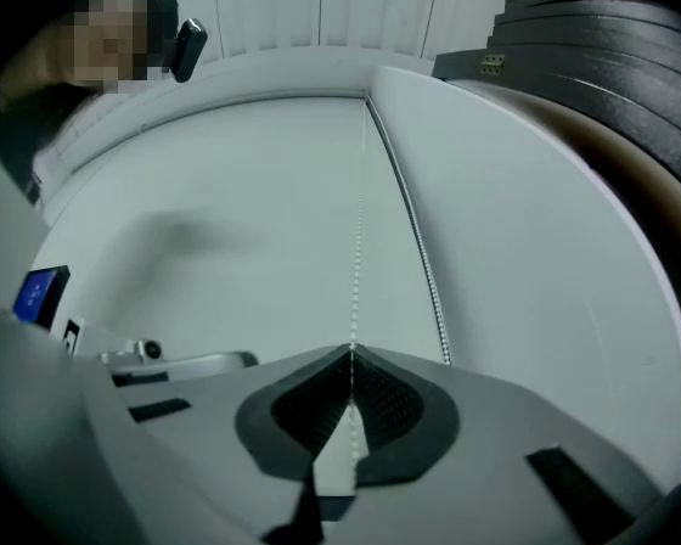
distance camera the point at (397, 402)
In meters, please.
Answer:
Approximately 0.068 meters.
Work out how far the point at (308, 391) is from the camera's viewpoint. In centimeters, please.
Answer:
It's about 7.2 centimeters away.
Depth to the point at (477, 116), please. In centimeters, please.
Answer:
I'd say 14.8 centimeters.
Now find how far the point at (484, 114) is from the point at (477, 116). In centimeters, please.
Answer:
Somewhere around 1.4 centimeters.
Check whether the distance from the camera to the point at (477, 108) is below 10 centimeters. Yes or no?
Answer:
no
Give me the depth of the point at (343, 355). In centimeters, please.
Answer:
9.8 centimeters.
